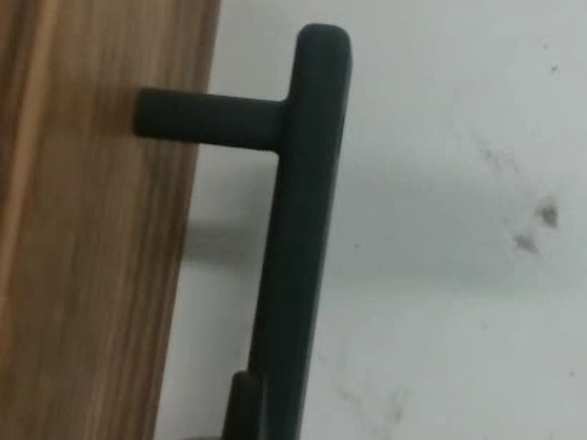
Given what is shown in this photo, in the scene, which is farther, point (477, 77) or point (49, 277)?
point (477, 77)

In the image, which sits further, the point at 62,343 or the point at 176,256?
the point at 176,256

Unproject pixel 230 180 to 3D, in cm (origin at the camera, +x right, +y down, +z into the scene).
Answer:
(-2.2, -1.4, 30.4)

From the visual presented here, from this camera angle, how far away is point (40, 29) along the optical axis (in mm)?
180

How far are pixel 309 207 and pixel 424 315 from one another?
83 mm

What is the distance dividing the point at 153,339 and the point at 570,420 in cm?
13.6

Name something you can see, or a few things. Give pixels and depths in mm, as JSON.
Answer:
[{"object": "black bar handle", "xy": [296, 255], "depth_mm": 219}, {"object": "white table", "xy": [493, 112], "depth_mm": 294}]

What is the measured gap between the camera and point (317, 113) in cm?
22.5

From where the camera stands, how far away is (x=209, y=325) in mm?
297

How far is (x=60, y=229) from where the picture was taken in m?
0.198

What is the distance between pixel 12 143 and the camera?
174 mm

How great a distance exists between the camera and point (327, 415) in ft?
0.935

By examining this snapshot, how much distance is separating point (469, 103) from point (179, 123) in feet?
0.359

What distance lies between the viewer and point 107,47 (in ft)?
0.699

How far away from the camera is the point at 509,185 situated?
11.37 inches

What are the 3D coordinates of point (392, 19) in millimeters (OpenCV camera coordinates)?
(34, -70, 304)

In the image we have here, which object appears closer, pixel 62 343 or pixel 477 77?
pixel 62 343

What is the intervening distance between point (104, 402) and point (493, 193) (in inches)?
5.59
